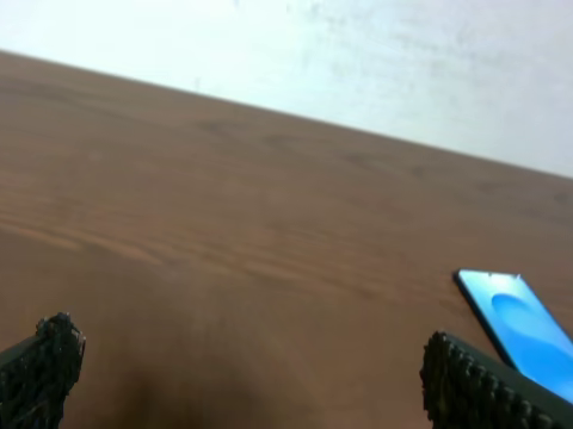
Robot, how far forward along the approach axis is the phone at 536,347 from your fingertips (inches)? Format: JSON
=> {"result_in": 6.4}
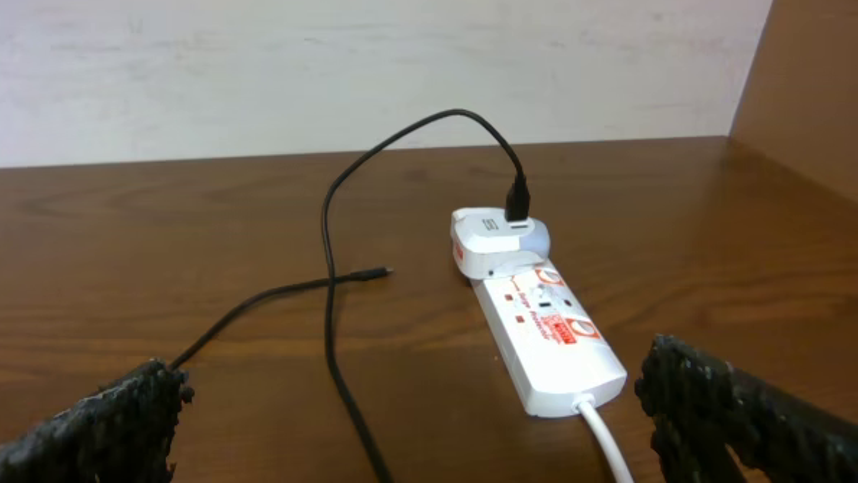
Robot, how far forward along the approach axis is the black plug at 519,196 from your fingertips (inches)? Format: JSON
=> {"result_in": 10.2}
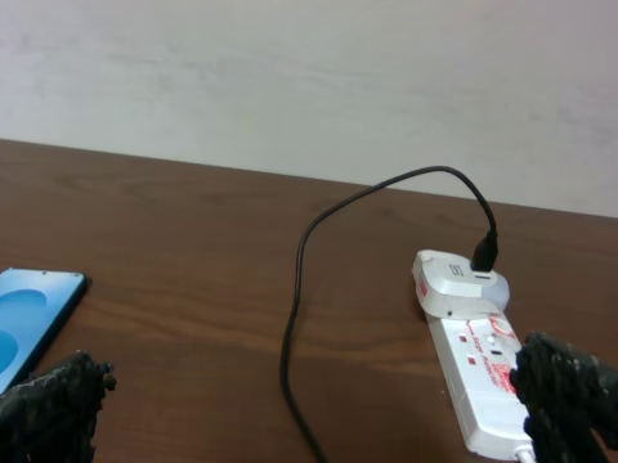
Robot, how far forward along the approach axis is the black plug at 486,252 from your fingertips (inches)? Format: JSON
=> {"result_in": 9.1}
